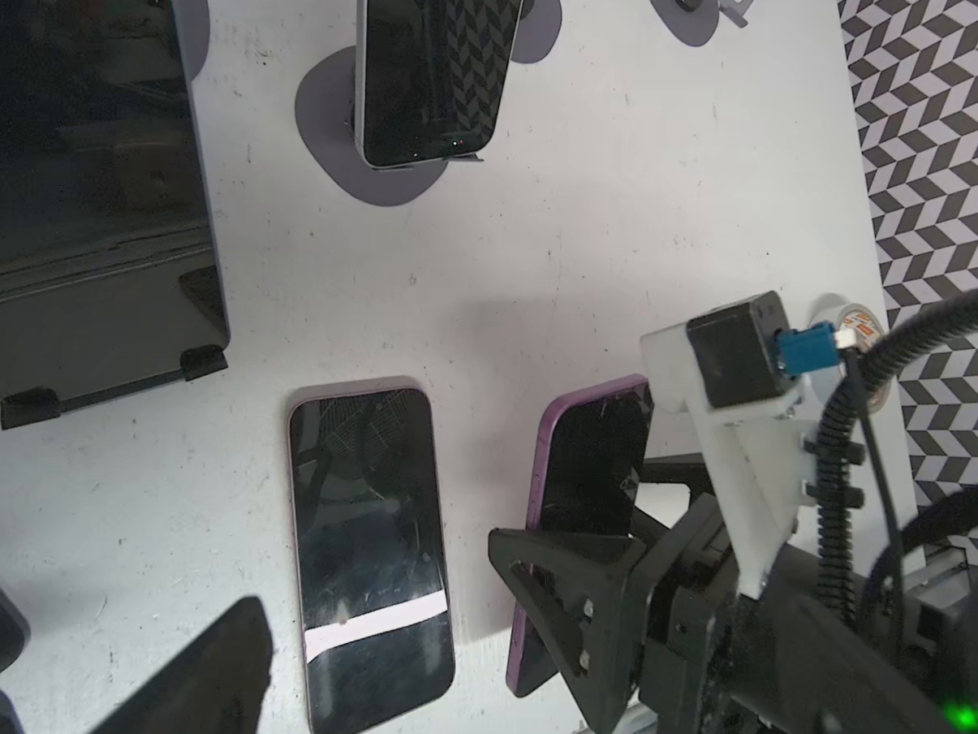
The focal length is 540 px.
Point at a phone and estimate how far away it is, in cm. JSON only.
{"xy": [364, 467], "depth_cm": 27.0}
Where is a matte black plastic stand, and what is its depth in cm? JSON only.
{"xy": [326, 92], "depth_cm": 29.8}
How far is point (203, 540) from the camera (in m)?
0.239
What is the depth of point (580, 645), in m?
0.208
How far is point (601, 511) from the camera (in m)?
0.249
